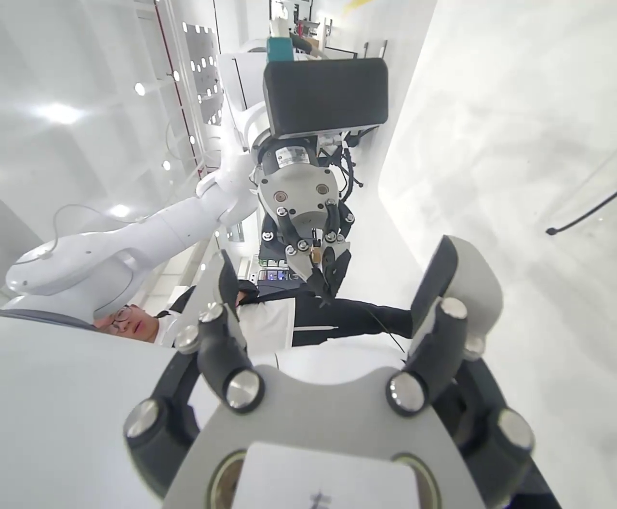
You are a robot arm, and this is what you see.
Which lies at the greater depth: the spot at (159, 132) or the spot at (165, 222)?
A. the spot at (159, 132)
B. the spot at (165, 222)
A
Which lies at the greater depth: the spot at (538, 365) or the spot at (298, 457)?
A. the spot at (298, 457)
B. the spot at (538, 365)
B
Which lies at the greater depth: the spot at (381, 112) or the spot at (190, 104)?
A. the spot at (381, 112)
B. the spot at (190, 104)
B
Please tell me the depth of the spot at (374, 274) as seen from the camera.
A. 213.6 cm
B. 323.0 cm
A
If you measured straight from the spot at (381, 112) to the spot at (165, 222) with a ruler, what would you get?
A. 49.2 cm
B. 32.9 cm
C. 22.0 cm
A
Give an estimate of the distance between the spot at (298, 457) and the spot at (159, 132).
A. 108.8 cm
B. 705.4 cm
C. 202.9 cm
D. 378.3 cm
B
